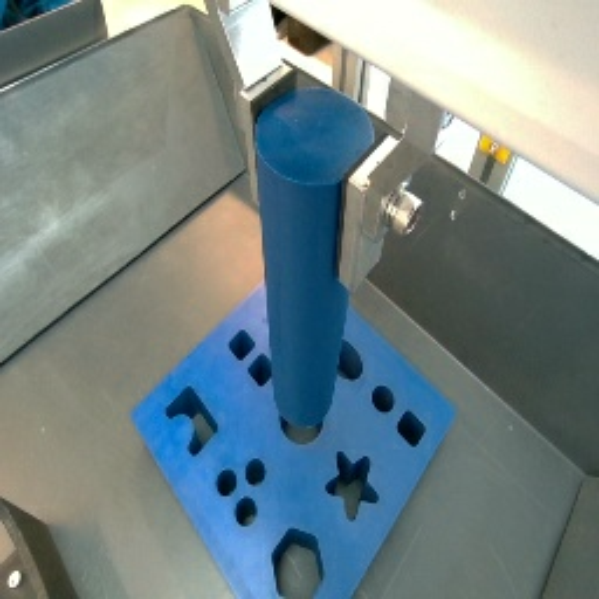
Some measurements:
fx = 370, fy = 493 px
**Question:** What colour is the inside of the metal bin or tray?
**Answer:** The bin's surfaces are grey.

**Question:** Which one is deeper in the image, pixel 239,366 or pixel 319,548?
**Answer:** pixel 239,366

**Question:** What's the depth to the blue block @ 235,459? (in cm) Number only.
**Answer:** 33.1

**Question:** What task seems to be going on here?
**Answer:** Inserting a peg into a matching hole

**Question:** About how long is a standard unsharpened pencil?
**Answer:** About 19 centimetres

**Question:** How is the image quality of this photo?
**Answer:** The photo is well lit but fairly low in resolution, with slightly soft detail.

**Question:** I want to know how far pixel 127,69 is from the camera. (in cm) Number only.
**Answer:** 50.5

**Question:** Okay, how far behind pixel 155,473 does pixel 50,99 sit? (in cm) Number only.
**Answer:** 8.5

